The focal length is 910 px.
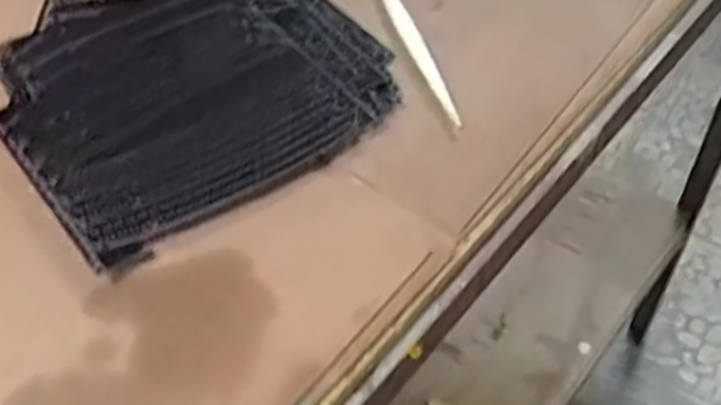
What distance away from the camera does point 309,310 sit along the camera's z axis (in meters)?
0.403

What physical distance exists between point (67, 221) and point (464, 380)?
594mm

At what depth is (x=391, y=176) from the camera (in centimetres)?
45.2

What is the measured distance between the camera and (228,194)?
1.437ft

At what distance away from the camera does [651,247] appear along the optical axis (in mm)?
1037

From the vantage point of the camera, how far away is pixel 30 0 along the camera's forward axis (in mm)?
525

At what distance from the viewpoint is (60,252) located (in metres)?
0.413

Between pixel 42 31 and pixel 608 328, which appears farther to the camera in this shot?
pixel 608 328

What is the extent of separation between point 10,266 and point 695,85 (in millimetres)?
1145

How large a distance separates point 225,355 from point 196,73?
165 mm

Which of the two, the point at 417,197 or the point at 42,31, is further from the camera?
the point at 42,31

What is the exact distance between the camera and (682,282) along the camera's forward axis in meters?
1.259

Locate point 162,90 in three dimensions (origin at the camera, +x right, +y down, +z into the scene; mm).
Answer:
(-103, -58, 472)

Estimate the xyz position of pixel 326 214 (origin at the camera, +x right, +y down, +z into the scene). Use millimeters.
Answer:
(-16, 5, 433)

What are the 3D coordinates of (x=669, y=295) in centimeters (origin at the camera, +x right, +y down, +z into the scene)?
(42.0, 12.6, 125.1)

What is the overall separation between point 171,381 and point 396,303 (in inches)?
3.97

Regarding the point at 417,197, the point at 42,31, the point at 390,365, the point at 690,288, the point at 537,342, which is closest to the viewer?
the point at 390,365

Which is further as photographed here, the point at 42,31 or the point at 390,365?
the point at 42,31

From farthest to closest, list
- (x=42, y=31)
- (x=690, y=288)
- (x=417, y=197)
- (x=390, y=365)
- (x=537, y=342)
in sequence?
(x=690, y=288) → (x=537, y=342) → (x=42, y=31) → (x=417, y=197) → (x=390, y=365)

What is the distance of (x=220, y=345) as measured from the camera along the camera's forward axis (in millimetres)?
390

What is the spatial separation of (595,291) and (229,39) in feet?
2.018

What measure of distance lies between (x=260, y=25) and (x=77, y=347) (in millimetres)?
209

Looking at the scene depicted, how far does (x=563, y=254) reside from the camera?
0.996 meters
